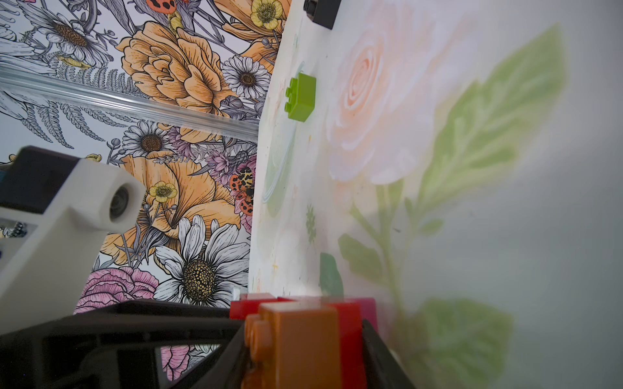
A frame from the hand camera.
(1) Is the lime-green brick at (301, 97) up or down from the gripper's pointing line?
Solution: up
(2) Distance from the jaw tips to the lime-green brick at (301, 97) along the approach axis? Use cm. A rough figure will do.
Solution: approximately 18 centimetres
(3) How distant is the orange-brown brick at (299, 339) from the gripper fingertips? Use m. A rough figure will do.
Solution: approximately 0.03 metres
